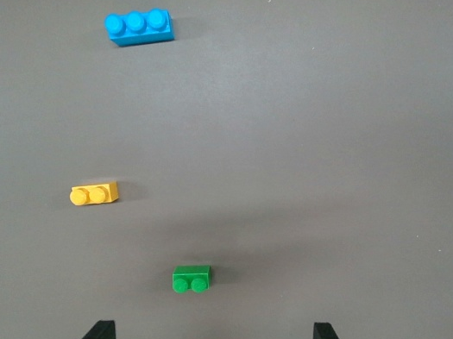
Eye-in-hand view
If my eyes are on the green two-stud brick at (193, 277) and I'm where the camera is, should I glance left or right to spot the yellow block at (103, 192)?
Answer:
left
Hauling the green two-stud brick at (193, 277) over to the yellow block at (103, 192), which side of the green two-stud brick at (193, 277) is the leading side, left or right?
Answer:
left
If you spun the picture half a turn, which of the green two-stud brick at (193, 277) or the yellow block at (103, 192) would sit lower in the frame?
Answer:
the yellow block
